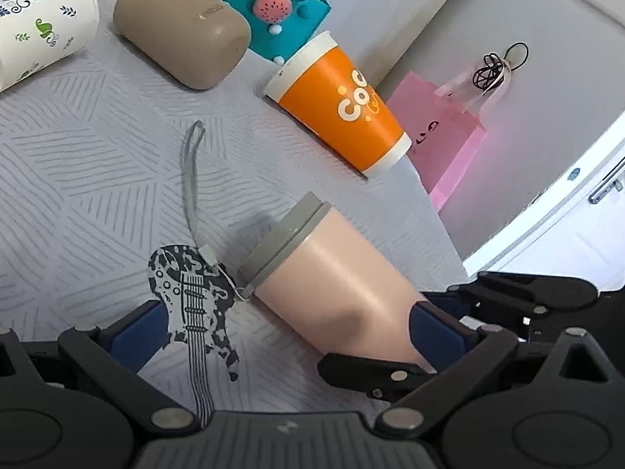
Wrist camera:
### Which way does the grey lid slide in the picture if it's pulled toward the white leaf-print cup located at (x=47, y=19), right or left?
Left

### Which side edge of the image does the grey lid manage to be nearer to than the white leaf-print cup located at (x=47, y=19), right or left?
Right

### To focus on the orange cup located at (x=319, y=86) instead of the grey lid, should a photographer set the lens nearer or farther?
Farther

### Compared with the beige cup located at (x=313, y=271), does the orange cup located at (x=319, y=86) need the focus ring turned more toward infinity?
Yes

